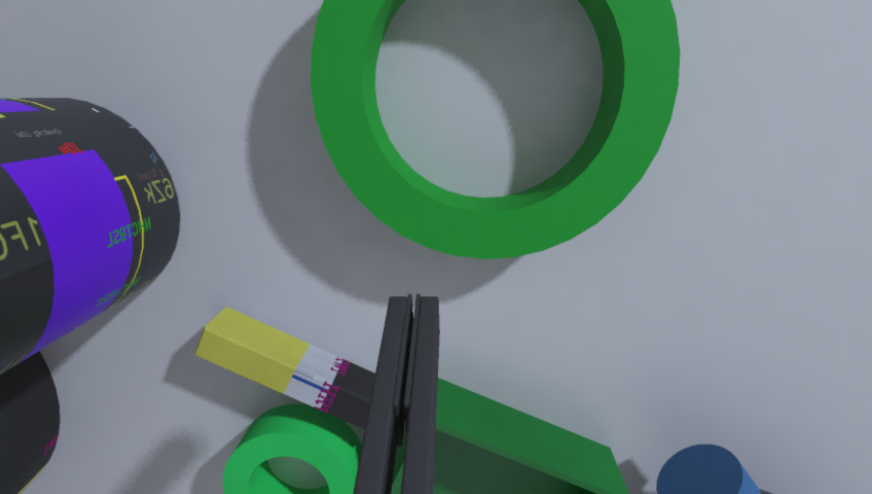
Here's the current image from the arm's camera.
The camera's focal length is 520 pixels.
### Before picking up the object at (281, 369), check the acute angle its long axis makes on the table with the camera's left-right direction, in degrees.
26 degrees

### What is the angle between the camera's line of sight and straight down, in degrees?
17 degrees

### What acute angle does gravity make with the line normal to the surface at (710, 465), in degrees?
90 degrees

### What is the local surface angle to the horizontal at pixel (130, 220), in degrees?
90 degrees

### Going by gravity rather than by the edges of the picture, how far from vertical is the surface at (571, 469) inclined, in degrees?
0 degrees

